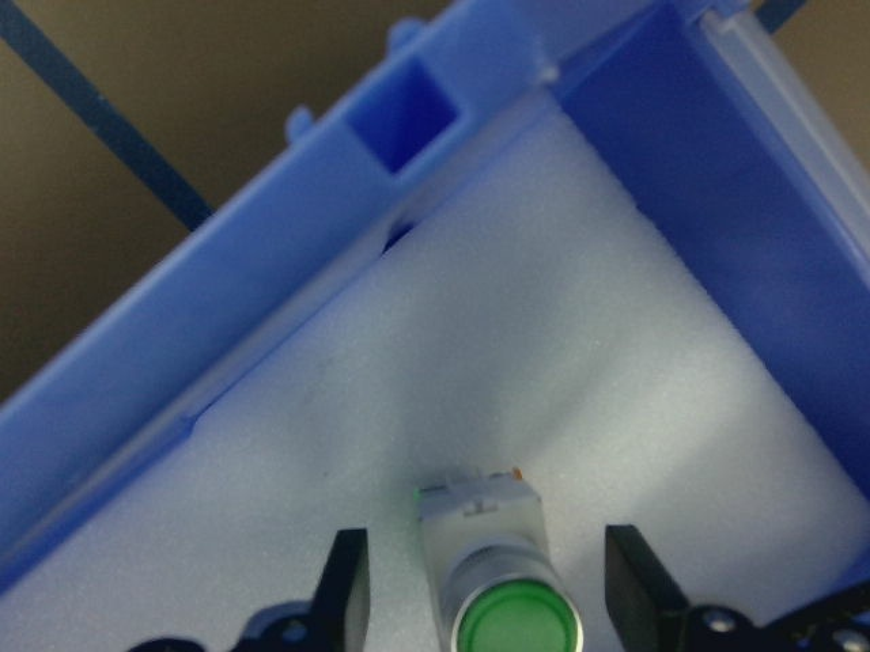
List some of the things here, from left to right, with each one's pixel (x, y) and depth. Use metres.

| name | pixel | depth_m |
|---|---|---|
| green push button | [518, 616] | 0.138 |
| white foam sheet | [537, 322] | 0.205 |

